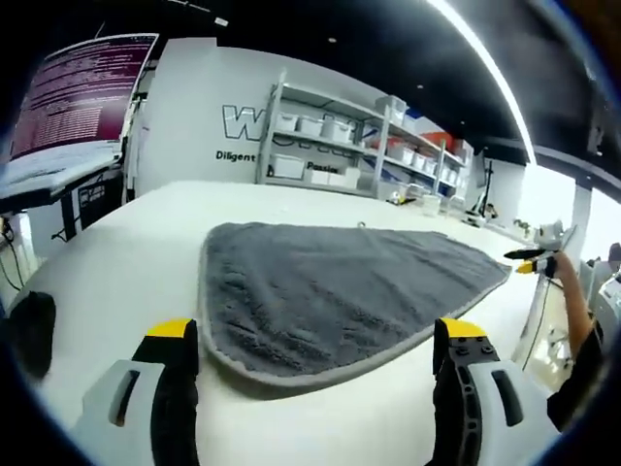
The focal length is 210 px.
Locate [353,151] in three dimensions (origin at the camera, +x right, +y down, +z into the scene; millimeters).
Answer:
(602, -1239, 2962)

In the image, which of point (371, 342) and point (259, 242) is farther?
point (259, 242)

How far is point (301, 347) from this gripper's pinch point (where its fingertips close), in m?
0.036

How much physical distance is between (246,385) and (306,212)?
535mm

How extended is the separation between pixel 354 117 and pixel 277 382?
11.171ft

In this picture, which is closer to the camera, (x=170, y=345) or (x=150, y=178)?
(x=170, y=345)

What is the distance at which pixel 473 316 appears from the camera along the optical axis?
198 millimetres

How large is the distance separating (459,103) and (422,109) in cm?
88.3

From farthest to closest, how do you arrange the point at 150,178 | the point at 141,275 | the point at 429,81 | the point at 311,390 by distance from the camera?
the point at 429,81, the point at 150,178, the point at 141,275, the point at 311,390

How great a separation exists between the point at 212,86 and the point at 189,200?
2.474 metres

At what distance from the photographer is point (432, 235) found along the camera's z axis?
1.922 feet

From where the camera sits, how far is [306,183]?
238.7 centimetres

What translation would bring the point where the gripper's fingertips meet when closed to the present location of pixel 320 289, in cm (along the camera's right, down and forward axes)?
(0.9, 1.2, 9.4)

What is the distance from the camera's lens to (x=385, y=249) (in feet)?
1.249

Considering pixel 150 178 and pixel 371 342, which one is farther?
pixel 150 178

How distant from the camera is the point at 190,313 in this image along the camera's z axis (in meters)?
0.147

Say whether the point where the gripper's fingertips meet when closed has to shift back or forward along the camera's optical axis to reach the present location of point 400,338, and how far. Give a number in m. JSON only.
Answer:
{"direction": "forward", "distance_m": 0.031}

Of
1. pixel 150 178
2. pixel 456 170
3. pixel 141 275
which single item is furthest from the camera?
pixel 456 170

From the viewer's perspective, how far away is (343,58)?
2180 mm

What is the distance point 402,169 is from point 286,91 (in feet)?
8.724

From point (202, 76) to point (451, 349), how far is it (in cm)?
309.3

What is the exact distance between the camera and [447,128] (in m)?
3.752

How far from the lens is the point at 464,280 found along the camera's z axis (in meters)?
0.291

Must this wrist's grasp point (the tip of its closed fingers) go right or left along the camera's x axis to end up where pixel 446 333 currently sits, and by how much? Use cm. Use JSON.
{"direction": "right", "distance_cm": 7.0}

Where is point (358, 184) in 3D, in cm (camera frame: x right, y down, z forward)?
(66.6, -72.0, 301.6)

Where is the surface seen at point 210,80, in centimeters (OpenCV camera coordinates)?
(-136.1, -198.5, 187.2)

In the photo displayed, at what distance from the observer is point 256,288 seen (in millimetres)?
192
